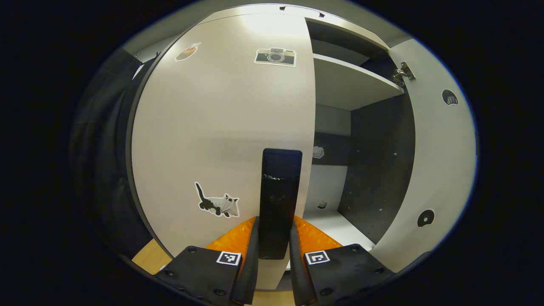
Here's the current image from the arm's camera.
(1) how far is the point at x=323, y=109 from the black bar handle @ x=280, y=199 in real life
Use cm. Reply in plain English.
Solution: The distance separating the black bar handle @ x=280, y=199 and the point at x=323, y=109 is roughly 33.6 centimetres.
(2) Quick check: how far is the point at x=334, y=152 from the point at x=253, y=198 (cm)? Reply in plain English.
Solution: The distance separating the point at x=334, y=152 and the point at x=253, y=198 is roughly 31.6 centimetres.
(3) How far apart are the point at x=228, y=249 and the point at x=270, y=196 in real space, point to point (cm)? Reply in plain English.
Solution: The direct distance between the point at x=228, y=249 and the point at x=270, y=196 works out to 5.8 centimetres.
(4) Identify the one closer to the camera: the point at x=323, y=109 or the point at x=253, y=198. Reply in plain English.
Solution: Weighing the point at x=323, y=109 against the point at x=253, y=198 for camera distance, the nearer is the point at x=253, y=198.
